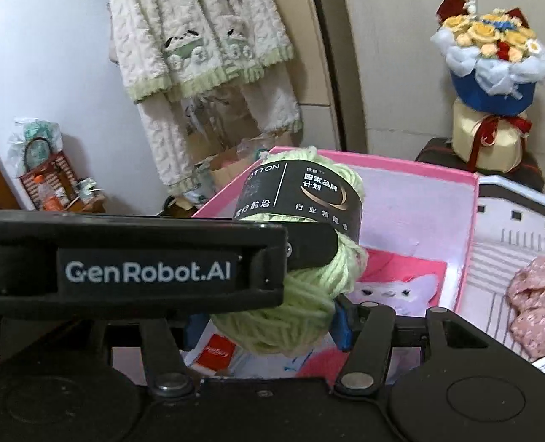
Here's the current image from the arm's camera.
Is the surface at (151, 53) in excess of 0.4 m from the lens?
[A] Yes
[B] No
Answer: A
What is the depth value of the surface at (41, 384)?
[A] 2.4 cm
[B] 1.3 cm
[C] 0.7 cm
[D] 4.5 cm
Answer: D
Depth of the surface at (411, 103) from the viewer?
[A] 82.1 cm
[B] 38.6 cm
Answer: A
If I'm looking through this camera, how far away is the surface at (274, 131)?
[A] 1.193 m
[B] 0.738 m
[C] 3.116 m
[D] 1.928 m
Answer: A
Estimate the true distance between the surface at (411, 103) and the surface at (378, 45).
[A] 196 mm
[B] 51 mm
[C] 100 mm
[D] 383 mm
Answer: A
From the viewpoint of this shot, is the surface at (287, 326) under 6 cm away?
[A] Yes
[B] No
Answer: B
